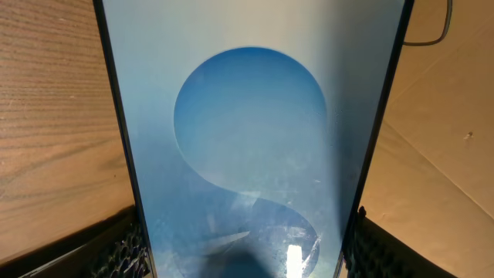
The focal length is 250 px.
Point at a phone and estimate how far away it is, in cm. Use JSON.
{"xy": [251, 79], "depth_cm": 6.8}
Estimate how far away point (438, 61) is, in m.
0.690
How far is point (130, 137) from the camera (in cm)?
7.3
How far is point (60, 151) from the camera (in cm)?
20.7
